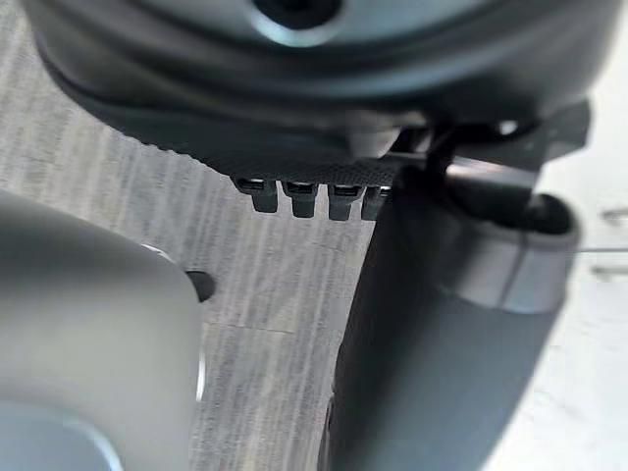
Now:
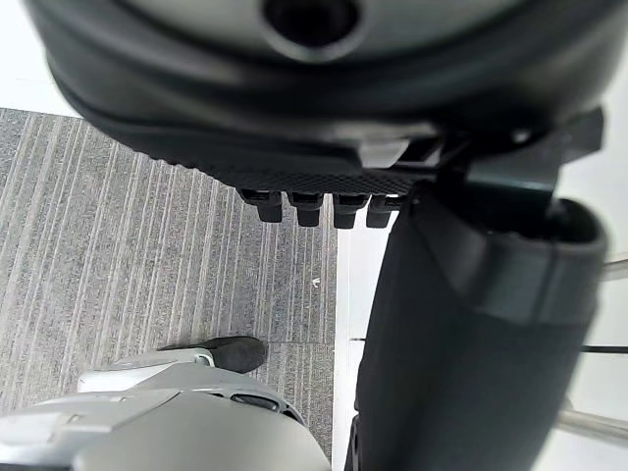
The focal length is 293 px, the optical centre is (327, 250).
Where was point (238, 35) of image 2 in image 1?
moved
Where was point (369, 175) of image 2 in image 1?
on the gripper
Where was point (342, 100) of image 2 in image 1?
moved
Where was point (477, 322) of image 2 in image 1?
on the gripper
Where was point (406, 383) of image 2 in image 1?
on the gripper
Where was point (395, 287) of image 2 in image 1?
on the gripper
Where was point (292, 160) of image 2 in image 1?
on the gripper
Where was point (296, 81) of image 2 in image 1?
moved
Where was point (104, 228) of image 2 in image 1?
hidden
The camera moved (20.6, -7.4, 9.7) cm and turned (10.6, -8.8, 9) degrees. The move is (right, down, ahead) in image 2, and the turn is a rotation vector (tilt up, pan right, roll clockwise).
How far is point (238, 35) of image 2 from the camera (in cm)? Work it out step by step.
Same point in image 1: it moved, so can't triangulate
Estimated depth ≈ 4.1 cm
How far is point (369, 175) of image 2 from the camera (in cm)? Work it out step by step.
Same point in image 1: it moves with the camera, so can't triangulate
Estimated depth ≈ 6.7 cm
